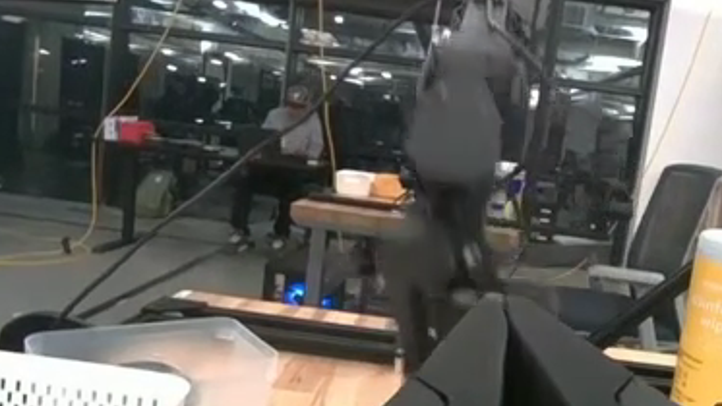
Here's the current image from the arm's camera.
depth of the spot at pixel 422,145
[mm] I'd estimate 389 millimeters.
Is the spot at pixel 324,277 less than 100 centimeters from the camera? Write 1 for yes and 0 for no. 0
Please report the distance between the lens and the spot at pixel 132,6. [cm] 439.6 centimeters.
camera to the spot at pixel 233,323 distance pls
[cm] Close to 65.9 centimeters.
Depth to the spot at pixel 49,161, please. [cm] Depth: 457.2 centimeters.
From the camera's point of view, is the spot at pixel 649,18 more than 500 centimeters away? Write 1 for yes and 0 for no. 0
